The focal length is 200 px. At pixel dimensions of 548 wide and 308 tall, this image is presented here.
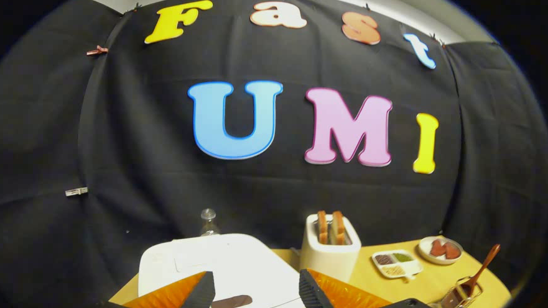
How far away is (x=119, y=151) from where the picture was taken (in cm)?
61.6

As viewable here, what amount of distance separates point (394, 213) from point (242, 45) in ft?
3.21

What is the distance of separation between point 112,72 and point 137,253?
0.95m

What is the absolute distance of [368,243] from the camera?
2.298 ft

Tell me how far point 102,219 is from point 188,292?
0.84m

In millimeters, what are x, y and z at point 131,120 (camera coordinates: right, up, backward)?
(-532, 170, -612)

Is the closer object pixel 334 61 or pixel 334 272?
pixel 334 272

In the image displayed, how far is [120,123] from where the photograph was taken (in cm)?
60.9

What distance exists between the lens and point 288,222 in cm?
68.4

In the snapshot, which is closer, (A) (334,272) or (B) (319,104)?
(A) (334,272)

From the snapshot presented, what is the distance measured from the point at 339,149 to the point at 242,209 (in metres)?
0.43

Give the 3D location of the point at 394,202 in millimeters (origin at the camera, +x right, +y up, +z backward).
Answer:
(512, -203, -701)

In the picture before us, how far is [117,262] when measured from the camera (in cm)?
55.9

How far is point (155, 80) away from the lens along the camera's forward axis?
0.63 meters

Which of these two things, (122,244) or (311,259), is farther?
(122,244)

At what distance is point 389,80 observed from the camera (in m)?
0.68

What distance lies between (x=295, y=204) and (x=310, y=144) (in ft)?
0.81

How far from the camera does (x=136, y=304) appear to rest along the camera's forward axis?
0.06m

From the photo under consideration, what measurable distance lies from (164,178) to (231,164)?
0.26 meters

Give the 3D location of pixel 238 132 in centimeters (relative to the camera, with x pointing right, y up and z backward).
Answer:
(-11.9, 8.5, -66.6)

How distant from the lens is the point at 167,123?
64.3 cm
